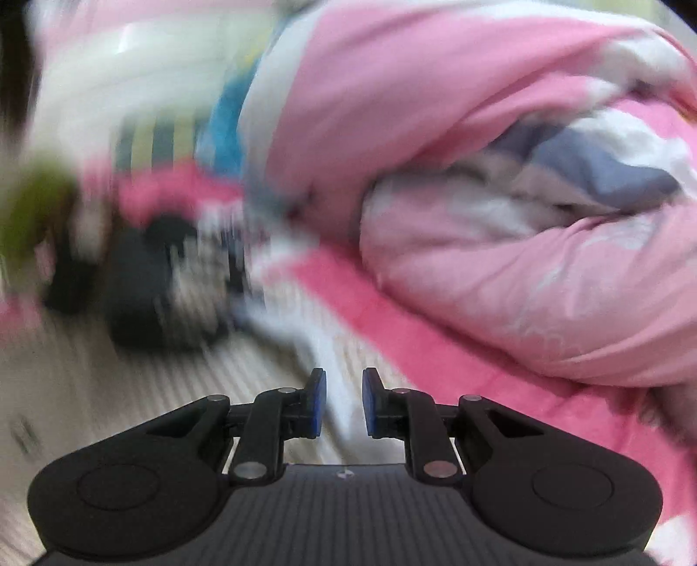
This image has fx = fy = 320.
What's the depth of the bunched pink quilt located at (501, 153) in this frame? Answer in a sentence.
The distance between the camera and the bunched pink quilt located at (501, 153) comes out to 233 mm.
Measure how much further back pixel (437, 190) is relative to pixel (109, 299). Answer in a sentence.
In this image, pixel (437, 190) is behind pixel (109, 299) by roughly 95 mm.
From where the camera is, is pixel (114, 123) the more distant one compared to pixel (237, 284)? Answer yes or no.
Yes.
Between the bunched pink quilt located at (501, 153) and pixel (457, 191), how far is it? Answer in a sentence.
The vector from pixel (457, 191) to the bunched pink quilt located at (501, 153) has a length of 57 mm.
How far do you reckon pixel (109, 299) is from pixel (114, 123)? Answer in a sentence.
Taking depth into account, pixel (109, 299) and pixel (114, 123) are 860 mm apart.
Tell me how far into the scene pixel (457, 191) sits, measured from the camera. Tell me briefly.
The camera sees pixel (457, 191) at a depth of 275 mm.
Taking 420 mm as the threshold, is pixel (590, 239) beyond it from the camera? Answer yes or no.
No.
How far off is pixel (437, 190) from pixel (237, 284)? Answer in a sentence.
Pixel (437, 190) lies at a distance from pixel (237, 284) of about 195 mm.
